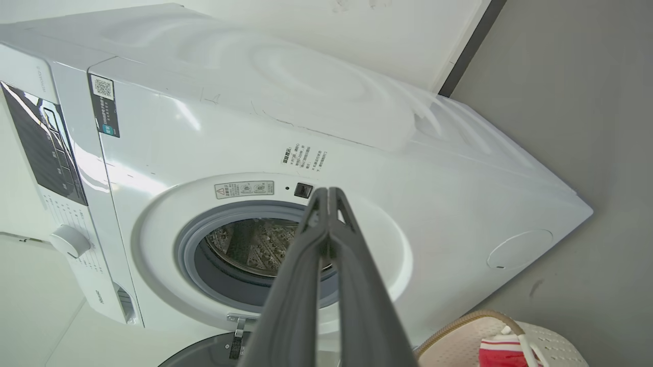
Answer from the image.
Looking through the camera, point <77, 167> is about 30.1 centimeters away.
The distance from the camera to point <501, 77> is 67.0 centimeters.
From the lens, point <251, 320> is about 57.6 centimeters away.
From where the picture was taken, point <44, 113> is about 25.8 centimeters away.
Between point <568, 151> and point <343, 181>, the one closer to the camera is point <343, 181>.
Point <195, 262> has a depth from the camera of 46.0 centimeters.
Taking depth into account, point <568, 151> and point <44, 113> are 80.3 centimeters apart.
